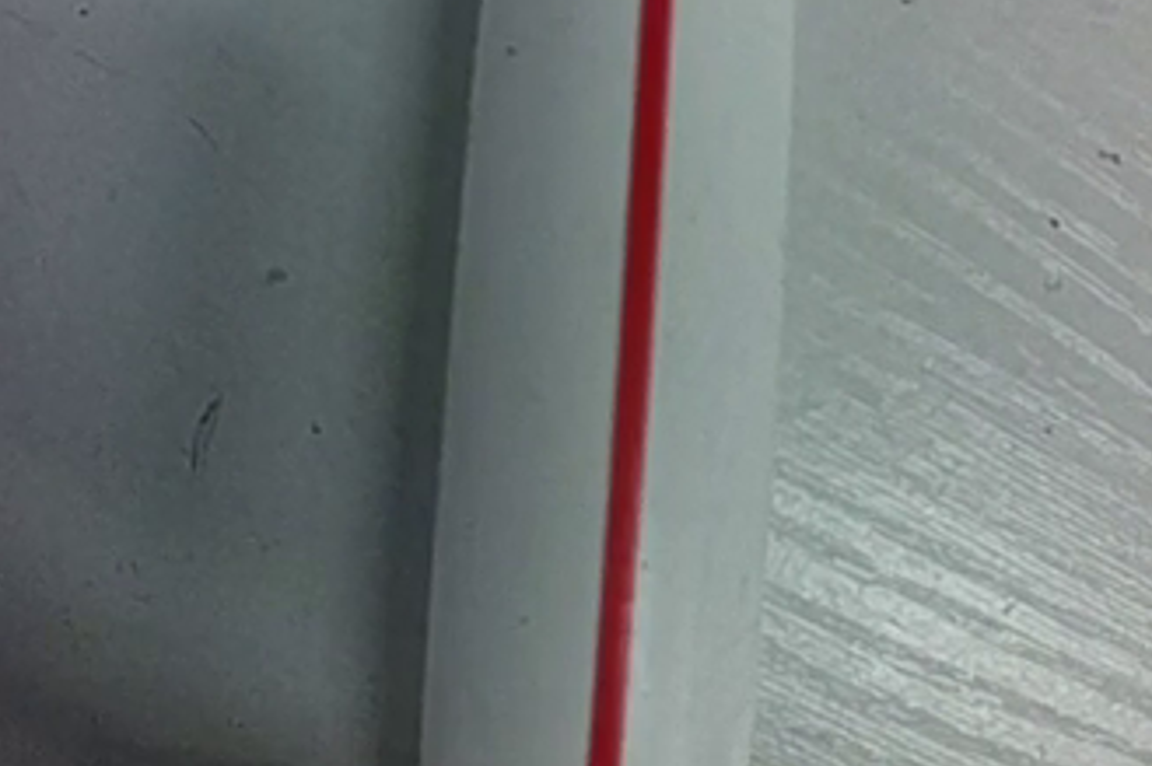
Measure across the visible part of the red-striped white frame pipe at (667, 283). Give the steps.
Actual size ≈ 2.8 cm
Edges: (457, 269), (782, 292)
Apparent size = √((782 − 457)² + (292 − 269)²) = 326 px
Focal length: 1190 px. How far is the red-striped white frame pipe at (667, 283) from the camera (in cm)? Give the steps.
Depth = focal length × actual size / apparent size = 1190 × 2.8 / 326 = 10.2 cm
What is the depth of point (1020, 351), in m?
0.10
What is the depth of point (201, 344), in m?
0.10
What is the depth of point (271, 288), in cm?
10.1
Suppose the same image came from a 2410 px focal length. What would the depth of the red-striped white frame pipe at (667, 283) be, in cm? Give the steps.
Depth = focal length × actual size / apparent size = 2410 × 2.8 / 326 = 20.7 cm
